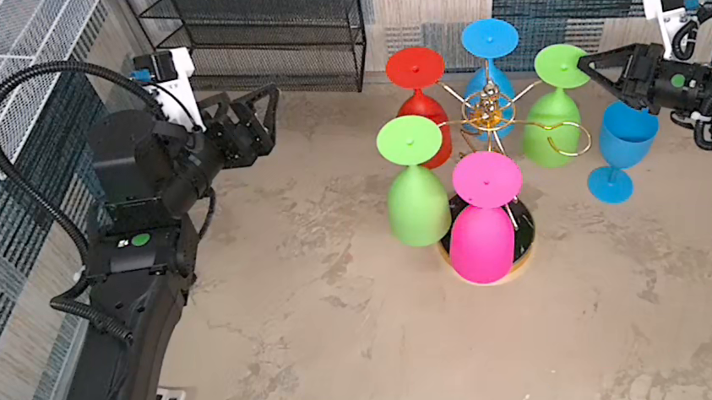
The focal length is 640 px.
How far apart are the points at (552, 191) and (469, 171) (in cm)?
38.1
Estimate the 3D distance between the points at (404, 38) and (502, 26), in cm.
36.9
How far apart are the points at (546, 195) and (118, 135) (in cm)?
67.4
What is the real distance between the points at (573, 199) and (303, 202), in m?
0.442
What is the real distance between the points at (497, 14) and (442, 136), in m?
0.495
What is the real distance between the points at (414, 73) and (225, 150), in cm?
25.3
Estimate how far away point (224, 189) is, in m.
1.076
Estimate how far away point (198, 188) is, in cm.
65.2
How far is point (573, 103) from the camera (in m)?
0.876
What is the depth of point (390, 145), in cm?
73.4
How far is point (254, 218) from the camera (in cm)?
104.7
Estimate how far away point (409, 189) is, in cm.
78.3
